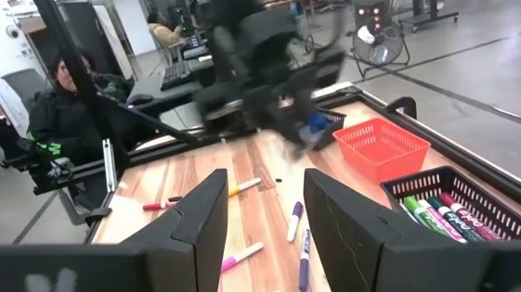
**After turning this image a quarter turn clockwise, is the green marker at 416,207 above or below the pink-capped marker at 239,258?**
Below.

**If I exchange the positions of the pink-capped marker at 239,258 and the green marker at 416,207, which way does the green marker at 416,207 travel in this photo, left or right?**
Left.

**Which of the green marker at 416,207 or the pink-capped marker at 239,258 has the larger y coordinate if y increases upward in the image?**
The green marker.

